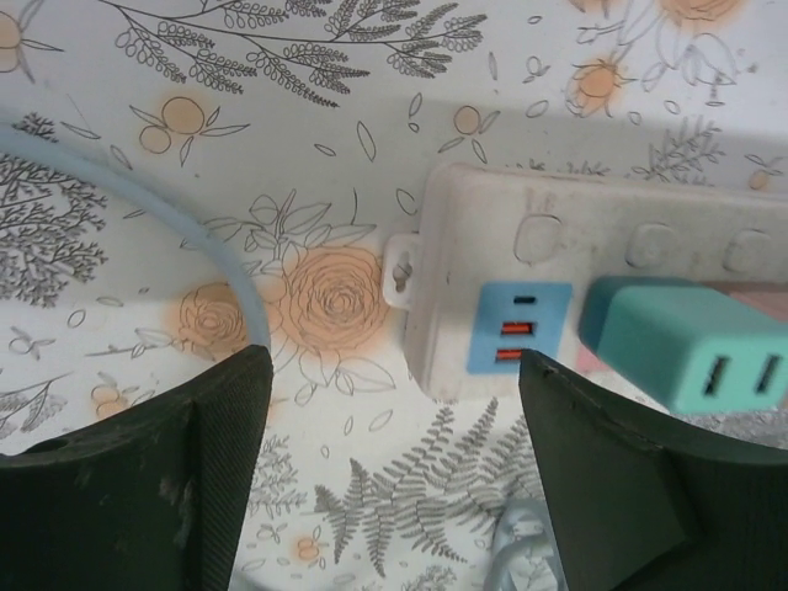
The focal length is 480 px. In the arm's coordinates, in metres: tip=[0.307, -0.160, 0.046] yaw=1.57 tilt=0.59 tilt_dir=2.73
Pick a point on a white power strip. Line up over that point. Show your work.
White power strip: pixel (539, 230)
Spot straight below the gripper: (370, 316)
Error right in the image ≈ 0.049 m
Error up in the image ≈ 0.036 m
Image right, in the arm's axes = (cos(yaw), sin(yaw)) = (cos(1.57), sin(1.57)) = (0.001, 1.000)
Image up, in the arm's axes = (-sin(yaw), cos(yaw)) = (-1.000, 0.001)
Move = error right × image right + error up × image up = 0.049 × (0.001, 1.000) + 0.036 × (-1.000, 0.001) = (-0.036, 0.049) m
Target = tip + move = (0.307, -0.160) + (-0.036, 0.049) = (0.271, -0.111) m
Length of the move = √((-0.036)² + 0.049²) = 0.061 m
Lined up before moving (within 0.02 m)? 0.061 ≥ 0.02, so no
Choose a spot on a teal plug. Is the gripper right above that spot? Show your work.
Teal plug: pixel (702, 351)
Spot straight below the gripper: (370, 316)
Error right in the image ≈ 0.074 m
Error up in the image ≈ 0.011 m, ignoring height (the point only appears below the landing spot because of the viewpoint)
Image right, in the arm's axes = (cos(yaw), sin(yaw)) = (cos(1.57), sin(1.57)) = (0.001, 1.000)
Image up, in the arm's axes = (-sin(yaw), cos(yaw)) = (-1.000, 0.001)
Move = error right × image right + error up × image up = 0.074 × (0.001, 1.000) + 0.011 × (-1.000, 0.001) = (-0.011, 0.074) m
Target = tip + move = (0.307, -0.160) + (-0.011, 0.074) = (0.296, -0.086) m
Length of the move = √((-0.011)² + 0.074²) = 0.075 m
Lined up (within 0.02 m)? 0.075 ≥ 0.02, so no
